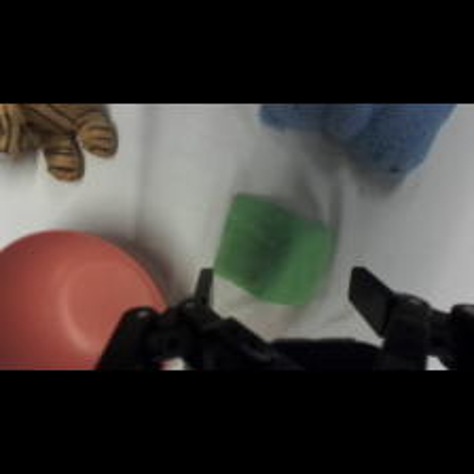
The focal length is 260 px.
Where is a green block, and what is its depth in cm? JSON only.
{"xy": [269, 252], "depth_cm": 20.4}
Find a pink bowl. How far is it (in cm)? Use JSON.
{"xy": [62, 295], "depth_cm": 26.8}
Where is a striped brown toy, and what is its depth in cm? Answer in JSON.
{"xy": [56, 130], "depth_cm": 23.3}
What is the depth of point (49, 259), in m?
0.242
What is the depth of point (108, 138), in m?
0.241
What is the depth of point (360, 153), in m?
0.215
